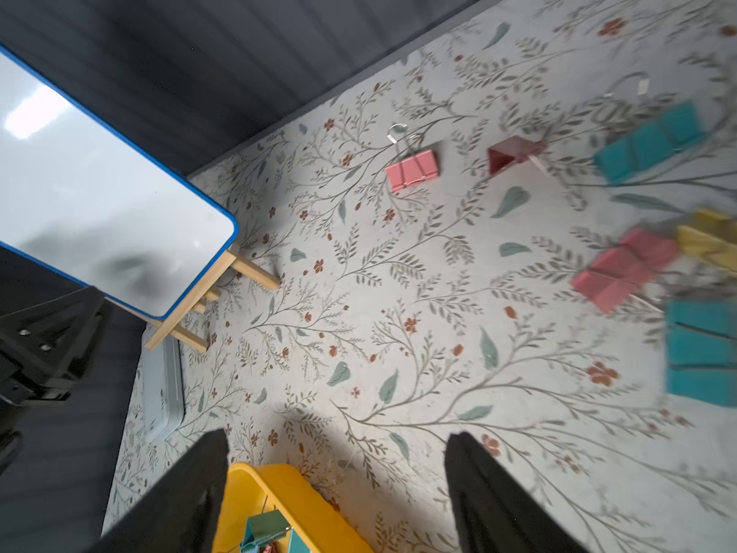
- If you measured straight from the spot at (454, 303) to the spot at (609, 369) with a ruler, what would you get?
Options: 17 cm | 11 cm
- 11 cm
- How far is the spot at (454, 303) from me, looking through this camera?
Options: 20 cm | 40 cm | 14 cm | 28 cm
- 28 cm
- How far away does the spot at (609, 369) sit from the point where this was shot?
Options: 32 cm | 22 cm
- 22 cm
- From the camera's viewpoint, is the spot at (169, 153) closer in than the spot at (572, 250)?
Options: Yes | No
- No
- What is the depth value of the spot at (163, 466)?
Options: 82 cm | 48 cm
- 48 cm
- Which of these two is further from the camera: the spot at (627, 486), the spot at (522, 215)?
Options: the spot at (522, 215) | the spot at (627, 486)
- the spot at (522, 215)
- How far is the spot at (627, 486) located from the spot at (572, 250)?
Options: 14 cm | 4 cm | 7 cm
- 14 cm
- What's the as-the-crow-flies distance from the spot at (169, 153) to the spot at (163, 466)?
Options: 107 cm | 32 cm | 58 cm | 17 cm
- 58 cm
